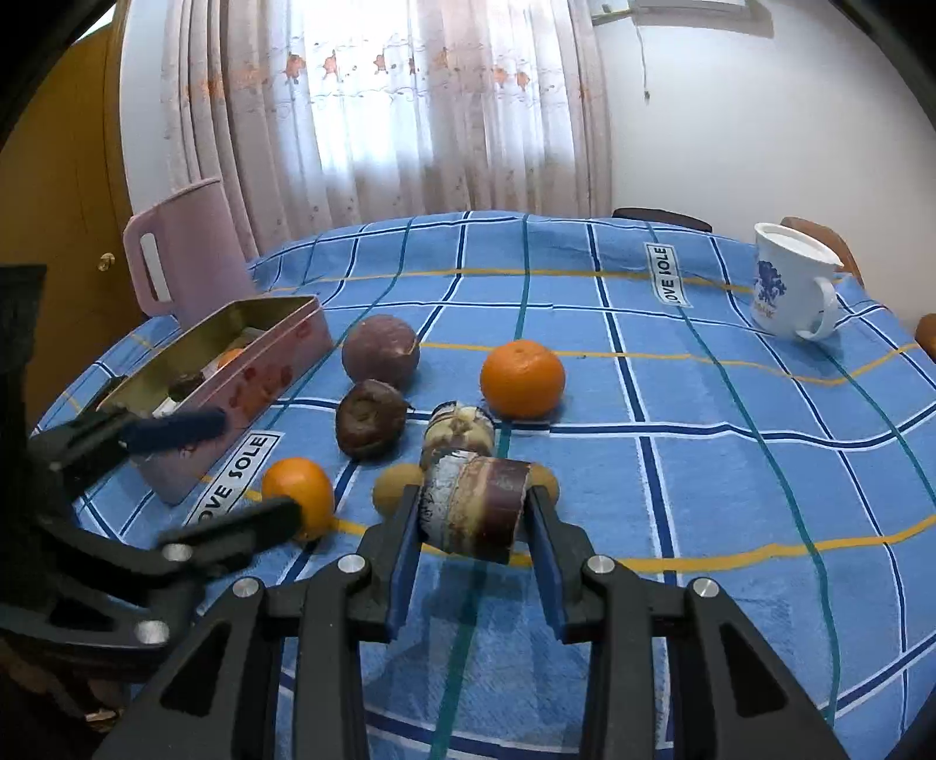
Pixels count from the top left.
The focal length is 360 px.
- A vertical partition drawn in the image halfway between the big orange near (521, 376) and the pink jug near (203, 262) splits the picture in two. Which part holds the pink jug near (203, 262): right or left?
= left
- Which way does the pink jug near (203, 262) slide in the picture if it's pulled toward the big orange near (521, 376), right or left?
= right
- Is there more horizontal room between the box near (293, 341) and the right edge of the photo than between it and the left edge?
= yes
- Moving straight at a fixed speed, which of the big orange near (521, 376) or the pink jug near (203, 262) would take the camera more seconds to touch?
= the pink jug
